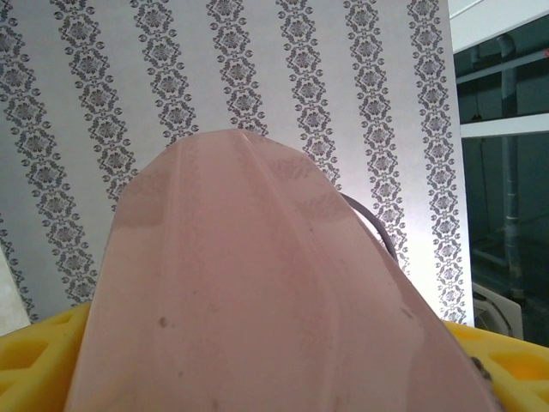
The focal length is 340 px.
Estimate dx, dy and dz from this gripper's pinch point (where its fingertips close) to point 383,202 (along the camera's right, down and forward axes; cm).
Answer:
(25.3, -4.7, 65.7)

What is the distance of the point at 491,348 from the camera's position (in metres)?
0.07

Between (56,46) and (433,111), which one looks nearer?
(56,46)

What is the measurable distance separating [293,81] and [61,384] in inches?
27.03

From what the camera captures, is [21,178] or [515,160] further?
[515,160]

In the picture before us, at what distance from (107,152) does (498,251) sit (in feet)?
10.41

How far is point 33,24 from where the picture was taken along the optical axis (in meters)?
0.59

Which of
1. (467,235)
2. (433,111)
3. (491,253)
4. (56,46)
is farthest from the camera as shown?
(491,253)

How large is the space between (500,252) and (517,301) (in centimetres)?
53.2

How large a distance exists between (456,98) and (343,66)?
26.6cm

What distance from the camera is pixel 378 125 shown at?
2.354 ft

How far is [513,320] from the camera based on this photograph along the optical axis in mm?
2394

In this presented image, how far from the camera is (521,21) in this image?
178.1 cm

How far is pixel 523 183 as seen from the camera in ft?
7.41

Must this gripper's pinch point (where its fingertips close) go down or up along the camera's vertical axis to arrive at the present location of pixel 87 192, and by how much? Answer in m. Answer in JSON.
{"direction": "up", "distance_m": 0.066}

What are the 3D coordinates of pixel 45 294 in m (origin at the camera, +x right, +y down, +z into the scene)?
(-0.450, 0.173, 0.671)

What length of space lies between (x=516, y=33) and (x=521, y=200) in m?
1.06

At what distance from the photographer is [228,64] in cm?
65.5

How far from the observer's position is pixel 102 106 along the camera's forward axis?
634 millimetres

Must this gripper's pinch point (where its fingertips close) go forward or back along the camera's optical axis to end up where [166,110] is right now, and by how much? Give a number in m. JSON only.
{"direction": "forward", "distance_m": 0.558}

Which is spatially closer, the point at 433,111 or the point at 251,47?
the point at 251,47

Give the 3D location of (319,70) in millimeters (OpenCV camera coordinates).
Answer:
(103, -279, 681)

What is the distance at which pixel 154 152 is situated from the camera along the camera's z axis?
2.171 feet

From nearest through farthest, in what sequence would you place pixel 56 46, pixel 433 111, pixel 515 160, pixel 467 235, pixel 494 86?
pixel 56 46 < pixel 433 111 < pixel 467 235 < pixel 515 160 < pixel 494 86

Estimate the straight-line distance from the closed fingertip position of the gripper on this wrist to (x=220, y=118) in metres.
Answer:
0.62

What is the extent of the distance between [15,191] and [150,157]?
0.26m

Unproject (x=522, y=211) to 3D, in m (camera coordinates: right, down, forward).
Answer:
(1.759, 0.019, 2.310)
